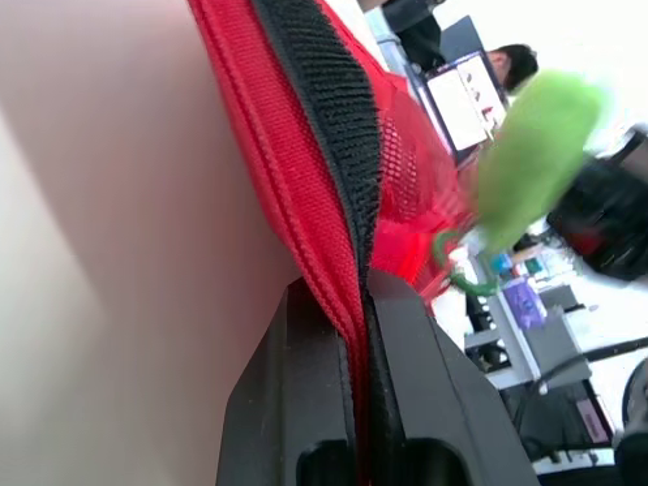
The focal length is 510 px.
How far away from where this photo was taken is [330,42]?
0.288 ft

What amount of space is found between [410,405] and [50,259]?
71mm

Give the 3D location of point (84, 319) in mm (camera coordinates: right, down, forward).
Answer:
(-45, 14, 93)

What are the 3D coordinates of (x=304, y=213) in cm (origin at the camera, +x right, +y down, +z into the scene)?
(-0.3, -0.4, 7.4)

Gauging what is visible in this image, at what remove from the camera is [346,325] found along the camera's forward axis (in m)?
0.071

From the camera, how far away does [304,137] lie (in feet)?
0.253

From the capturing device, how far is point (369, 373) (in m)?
0.069

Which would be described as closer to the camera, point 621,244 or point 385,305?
point 385,305

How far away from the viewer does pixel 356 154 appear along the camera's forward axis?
0.082 m

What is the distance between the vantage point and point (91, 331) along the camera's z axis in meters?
0.093

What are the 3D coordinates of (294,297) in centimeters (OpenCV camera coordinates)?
(-0.4, 0.8, 7.2)

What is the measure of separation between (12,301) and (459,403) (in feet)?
0.244

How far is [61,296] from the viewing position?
9.2cm

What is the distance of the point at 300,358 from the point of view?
65 mm

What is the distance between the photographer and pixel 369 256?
3.06 inches

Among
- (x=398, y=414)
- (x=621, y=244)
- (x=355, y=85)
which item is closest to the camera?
(x=398, y=414)

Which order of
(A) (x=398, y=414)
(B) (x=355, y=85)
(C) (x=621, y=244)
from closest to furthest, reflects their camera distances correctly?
(A) (x=398, y=414) < (B) (x=355, y=85) < (C) (x=621, y=244)

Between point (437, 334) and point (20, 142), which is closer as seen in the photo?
point (437, 334)

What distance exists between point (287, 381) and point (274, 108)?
40mm

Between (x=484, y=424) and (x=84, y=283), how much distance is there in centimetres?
7.5

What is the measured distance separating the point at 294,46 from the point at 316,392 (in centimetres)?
5.3
